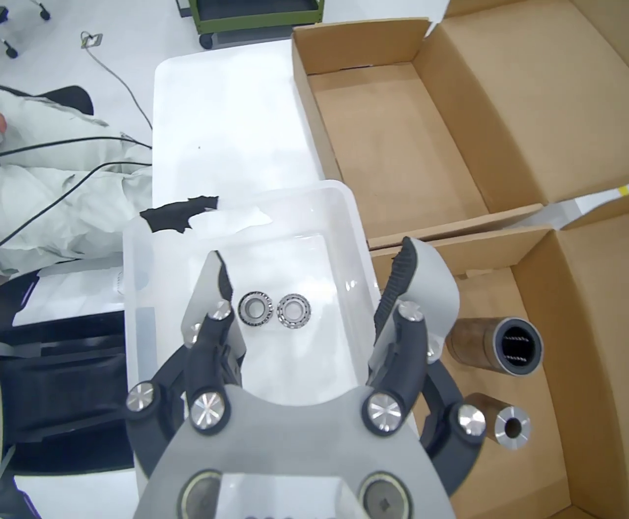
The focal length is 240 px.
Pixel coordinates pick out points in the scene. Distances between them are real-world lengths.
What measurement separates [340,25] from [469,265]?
13.91 inches

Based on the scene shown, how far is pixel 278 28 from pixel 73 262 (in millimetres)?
1438

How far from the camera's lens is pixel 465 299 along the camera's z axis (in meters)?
0.266

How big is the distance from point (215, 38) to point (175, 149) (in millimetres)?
1320

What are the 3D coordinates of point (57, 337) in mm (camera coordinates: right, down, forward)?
(-616, 211, 529)

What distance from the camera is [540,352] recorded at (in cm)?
18.6

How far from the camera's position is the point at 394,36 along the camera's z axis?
1.062ft

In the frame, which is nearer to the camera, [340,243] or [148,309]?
[148,309]

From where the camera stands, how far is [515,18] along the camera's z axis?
0.280m

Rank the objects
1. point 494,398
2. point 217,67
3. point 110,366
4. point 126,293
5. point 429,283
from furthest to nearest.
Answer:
point 110,366 > point 217,67 > point 494,398 > point 126,293 > point 429,283

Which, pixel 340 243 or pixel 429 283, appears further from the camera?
pixel 340 243

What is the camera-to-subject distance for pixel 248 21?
1069 millimetres

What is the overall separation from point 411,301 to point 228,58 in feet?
1.553

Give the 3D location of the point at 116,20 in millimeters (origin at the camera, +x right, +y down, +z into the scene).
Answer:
(-1137, -1372, 1221)

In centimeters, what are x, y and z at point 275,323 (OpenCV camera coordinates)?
(-3.7, 8.1, 26.2)

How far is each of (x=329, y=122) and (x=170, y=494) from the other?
376mm

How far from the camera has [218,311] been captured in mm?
89

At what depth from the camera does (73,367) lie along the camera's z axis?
475 mm

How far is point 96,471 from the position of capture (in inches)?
15.30

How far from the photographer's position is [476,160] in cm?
29.8

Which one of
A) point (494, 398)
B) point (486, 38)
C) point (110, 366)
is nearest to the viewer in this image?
point (494, 398)

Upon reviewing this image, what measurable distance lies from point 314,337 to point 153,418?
0.204m
